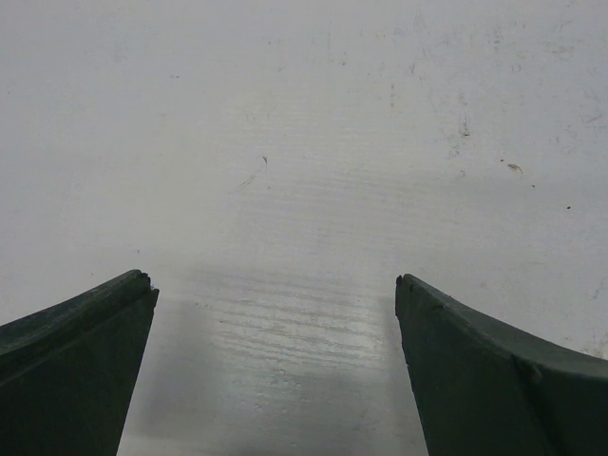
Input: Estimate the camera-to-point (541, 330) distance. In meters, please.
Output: 0.167 m
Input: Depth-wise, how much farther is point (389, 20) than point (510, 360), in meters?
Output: 0.155 m
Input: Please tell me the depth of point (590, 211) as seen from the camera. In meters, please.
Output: 0.184 m
